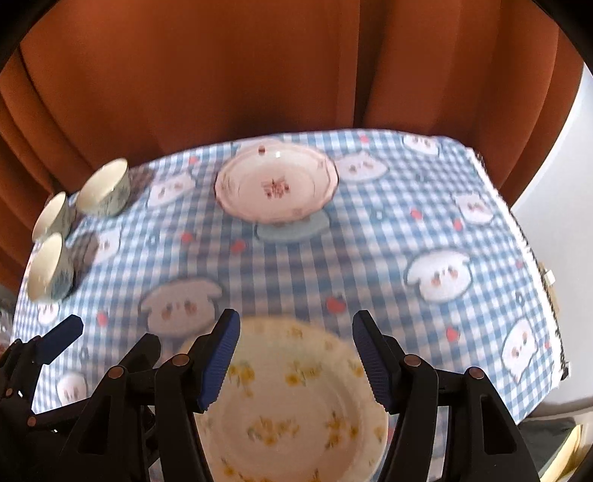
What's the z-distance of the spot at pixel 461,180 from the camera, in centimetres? ~36.7 centimetres
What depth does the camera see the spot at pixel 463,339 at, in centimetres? ~20.9 centimetres
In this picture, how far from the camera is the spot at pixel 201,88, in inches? ~12.2 inches
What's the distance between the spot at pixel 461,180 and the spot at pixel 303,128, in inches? ~13.0 inches
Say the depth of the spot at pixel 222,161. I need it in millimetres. ~393 millimetres
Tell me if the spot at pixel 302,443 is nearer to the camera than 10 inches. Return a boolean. true
